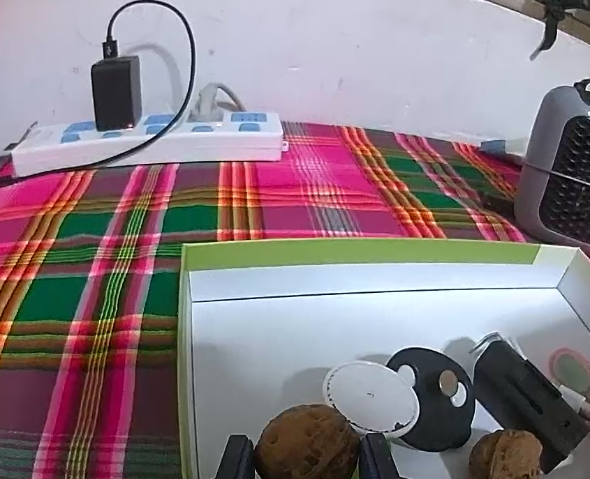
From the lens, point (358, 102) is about 49 cm away.
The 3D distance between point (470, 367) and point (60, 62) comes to 49 cm.
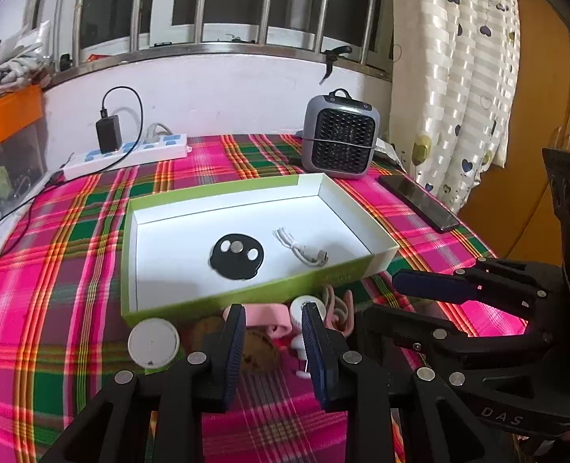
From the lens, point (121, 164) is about 36 cm away.
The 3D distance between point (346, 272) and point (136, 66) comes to 54 cm.
